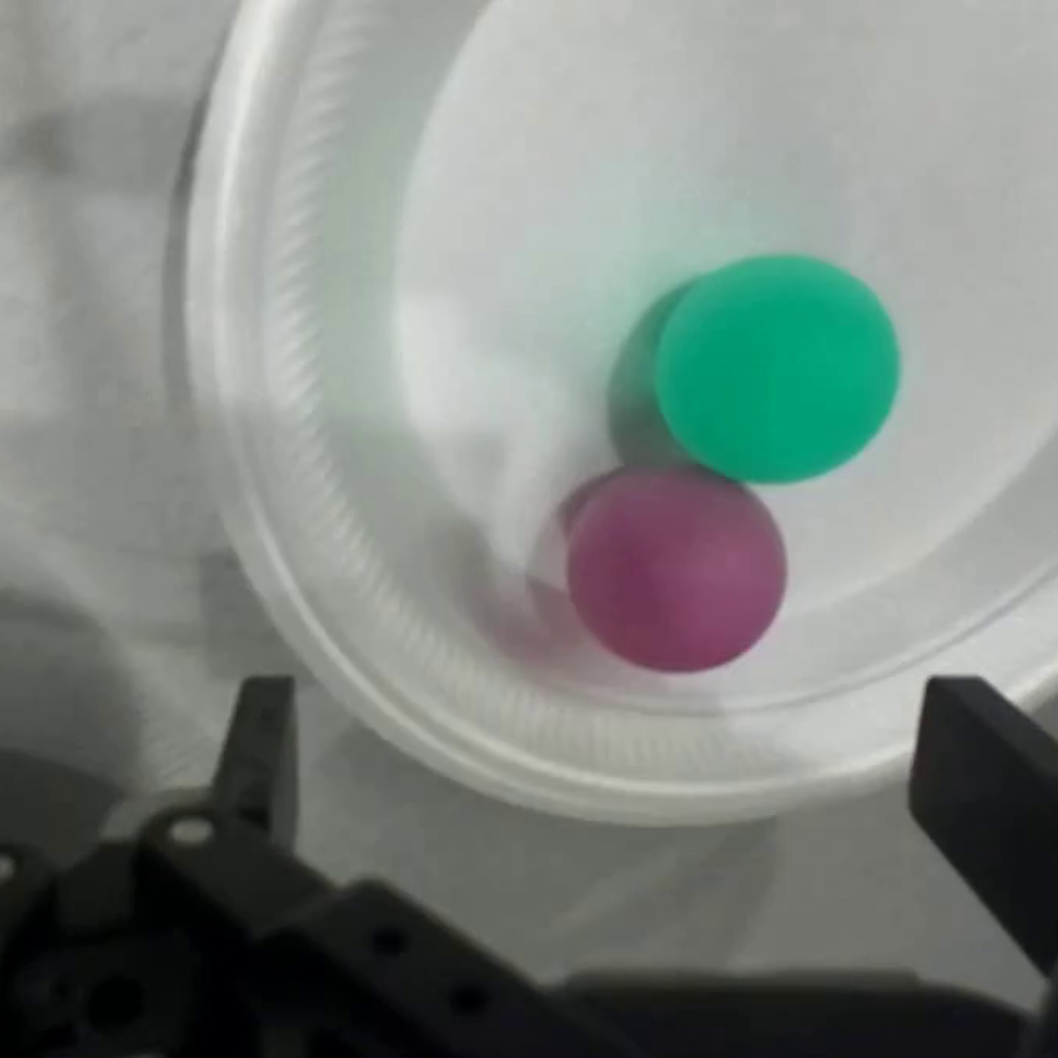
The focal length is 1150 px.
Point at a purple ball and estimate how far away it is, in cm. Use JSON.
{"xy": [676, 569], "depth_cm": 20.3}
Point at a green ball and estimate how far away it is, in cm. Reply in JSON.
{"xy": [779, 367], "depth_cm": 19.8}
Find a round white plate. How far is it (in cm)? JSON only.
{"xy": [275, 469], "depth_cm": 19.3}
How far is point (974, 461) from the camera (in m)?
0.244
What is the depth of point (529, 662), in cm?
23.5
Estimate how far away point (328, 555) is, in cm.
20.4
